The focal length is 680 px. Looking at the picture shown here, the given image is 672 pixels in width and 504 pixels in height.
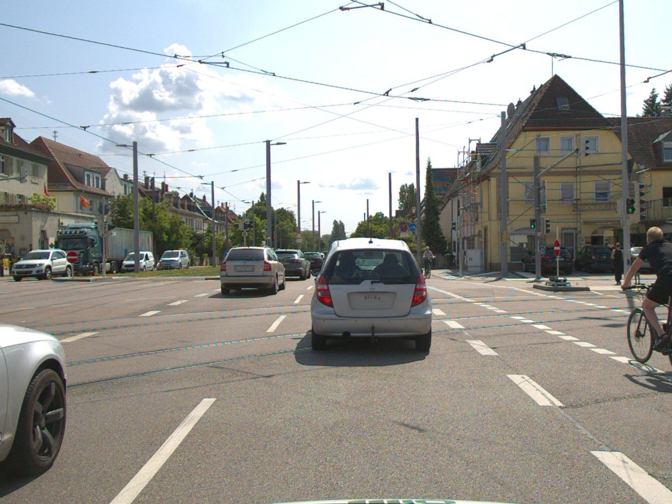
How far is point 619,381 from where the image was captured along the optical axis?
7.69 m

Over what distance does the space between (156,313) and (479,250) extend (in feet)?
101

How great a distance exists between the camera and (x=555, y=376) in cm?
801

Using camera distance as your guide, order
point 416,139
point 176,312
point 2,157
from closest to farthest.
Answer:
point 176,312 → point 416,139 → point 2,157

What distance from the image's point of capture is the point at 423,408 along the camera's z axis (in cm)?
634

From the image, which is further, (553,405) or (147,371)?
(147,371)

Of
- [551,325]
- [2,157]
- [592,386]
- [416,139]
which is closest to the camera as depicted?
[592,386]

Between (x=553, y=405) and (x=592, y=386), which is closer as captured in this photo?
(x=553, y=405)

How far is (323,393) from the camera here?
7038 millimetres

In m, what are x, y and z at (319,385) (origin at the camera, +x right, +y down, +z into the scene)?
(-0.18, 1.40, 7.44)

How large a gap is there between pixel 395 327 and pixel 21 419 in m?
5.44

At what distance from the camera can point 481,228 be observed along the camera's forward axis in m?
47.9

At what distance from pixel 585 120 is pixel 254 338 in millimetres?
38505

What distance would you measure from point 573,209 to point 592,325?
3309 centimetres

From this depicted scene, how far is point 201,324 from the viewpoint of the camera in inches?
528

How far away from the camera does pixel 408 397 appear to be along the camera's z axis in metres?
6.92

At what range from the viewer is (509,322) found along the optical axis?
43.8ft

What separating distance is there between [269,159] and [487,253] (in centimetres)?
1632

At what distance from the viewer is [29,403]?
4308 millimetres

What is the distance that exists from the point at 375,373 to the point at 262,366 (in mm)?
1440

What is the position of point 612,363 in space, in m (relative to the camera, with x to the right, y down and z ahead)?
(3.69, 1.42, 8.92)

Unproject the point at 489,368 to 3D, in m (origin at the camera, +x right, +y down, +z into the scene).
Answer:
(1.89, 1.37, 8.31)

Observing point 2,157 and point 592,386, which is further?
point 2,157
